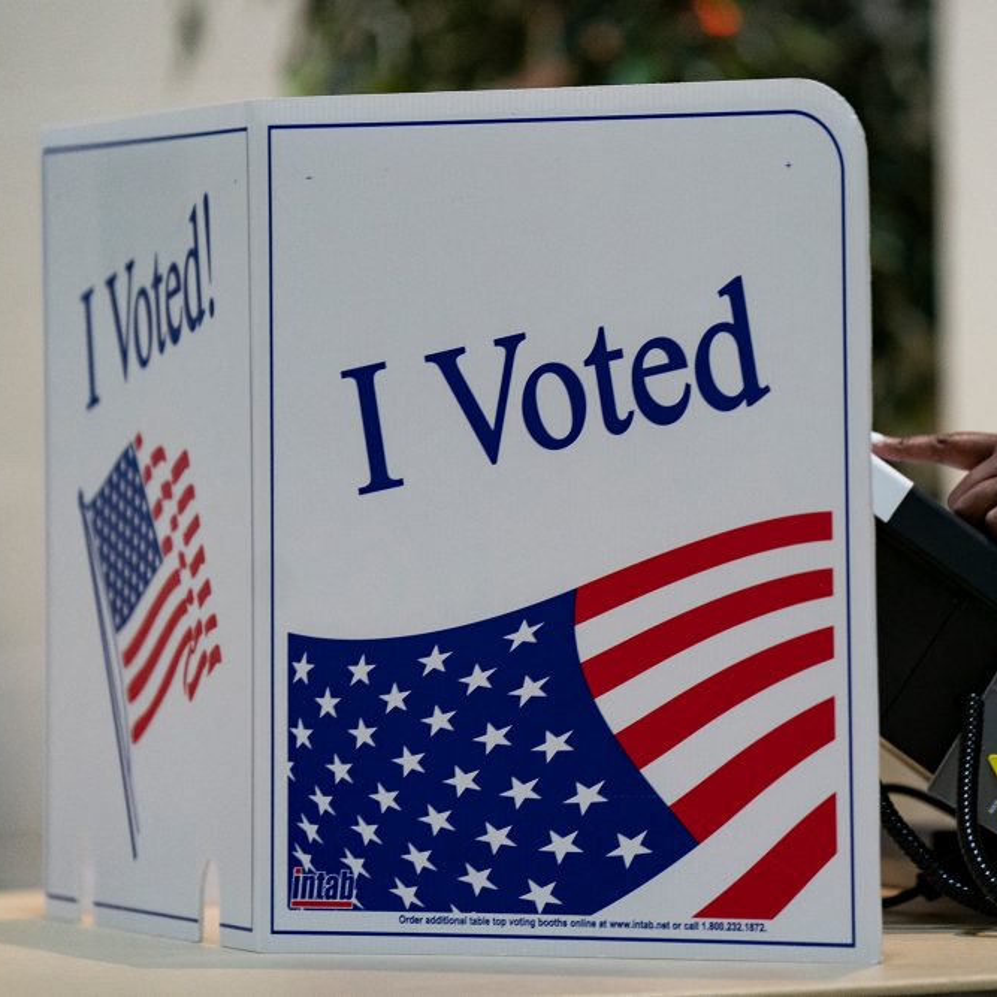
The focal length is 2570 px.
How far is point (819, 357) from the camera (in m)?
1.553
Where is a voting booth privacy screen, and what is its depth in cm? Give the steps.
Location: (467, 523)
Endpoints: (395, 99), (532, 948)
Apparent span = √((532 − 395)² + (948 − 99)²) = 860 px
Actual span ≈ 52.8 cm
Distance = focal length × actual span ÷ apparent span = 2570 × 52.8 ÷ 860 = 157.8 cm
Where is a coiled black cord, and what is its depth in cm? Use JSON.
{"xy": [973, 833], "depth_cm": 165.1}
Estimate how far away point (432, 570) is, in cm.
158.0
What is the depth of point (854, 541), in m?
1.547
